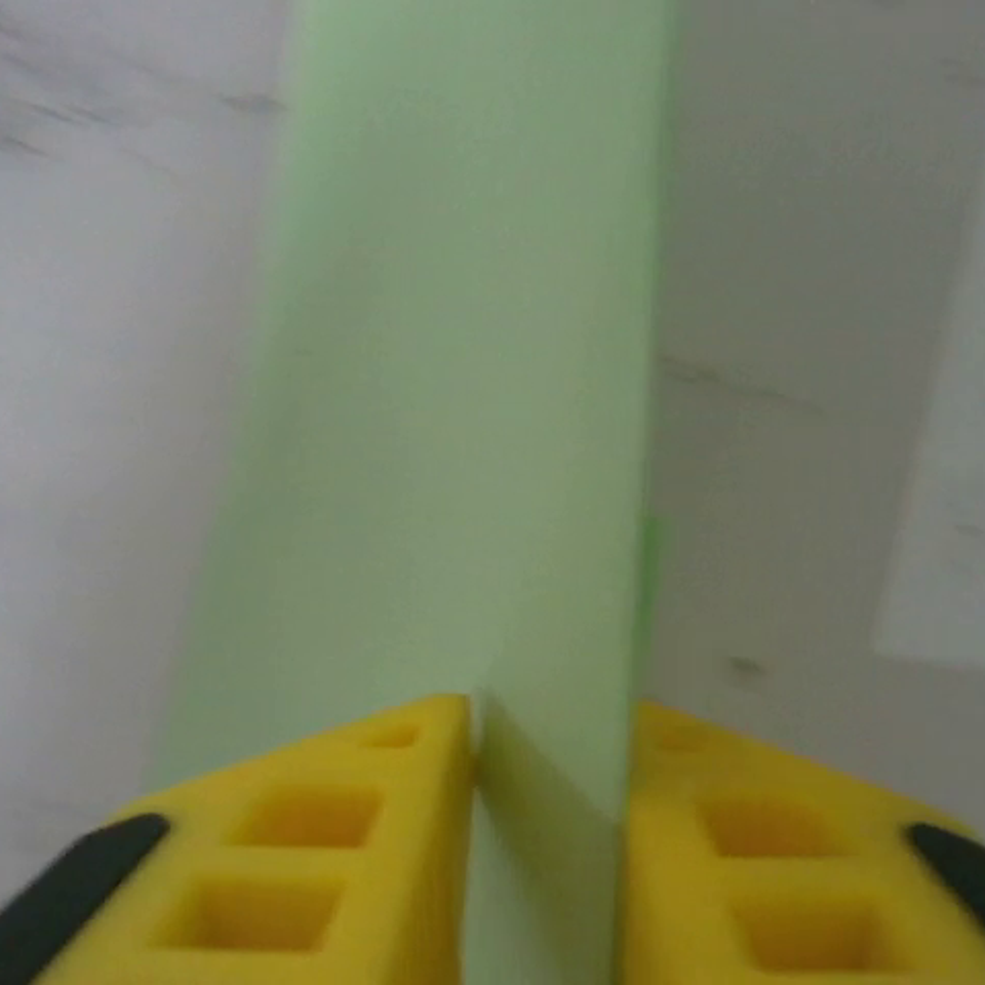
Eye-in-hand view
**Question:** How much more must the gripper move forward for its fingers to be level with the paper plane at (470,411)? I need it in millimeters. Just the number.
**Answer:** 48

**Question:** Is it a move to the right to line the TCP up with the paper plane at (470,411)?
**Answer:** no

